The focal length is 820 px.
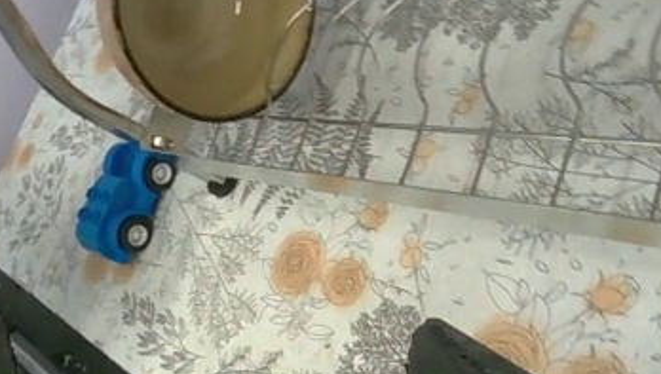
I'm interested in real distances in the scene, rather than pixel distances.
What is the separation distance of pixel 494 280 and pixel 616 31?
0.416ft

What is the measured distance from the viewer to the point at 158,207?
593 mm

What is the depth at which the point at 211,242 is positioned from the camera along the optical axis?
53.7 cm

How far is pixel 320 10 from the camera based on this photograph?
0.555 meters

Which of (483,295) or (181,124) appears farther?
(181,124)

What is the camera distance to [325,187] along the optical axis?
474 millimetres

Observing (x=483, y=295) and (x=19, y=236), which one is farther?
(x=19, y=236)

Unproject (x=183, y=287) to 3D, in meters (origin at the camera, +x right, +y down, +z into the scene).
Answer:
(-0.099, 0.067, 0.537)

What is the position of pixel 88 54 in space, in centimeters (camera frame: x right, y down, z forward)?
(-23.4, -12.8, 77.4)

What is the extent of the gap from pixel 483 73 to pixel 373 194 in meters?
0.085

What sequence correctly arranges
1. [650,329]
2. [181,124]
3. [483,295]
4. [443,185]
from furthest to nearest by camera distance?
[181,124]
[443,185]
[483,295]
[650,329]

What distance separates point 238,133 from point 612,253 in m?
0.280

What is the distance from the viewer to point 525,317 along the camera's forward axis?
37.1 cm

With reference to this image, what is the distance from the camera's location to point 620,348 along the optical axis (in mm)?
341

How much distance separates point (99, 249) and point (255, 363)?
16.9 centimetres

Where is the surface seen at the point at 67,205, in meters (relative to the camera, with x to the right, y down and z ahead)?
(-0.228, 0.016, 0.686)

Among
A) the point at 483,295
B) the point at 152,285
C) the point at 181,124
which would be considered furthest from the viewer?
the point at 152,285

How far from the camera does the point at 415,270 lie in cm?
42.0

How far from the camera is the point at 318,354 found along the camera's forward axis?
0.439 metres

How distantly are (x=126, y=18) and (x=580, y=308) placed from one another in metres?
0.271

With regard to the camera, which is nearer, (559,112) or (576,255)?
(576,255)

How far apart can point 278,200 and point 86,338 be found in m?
0.199

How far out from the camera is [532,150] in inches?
15.90
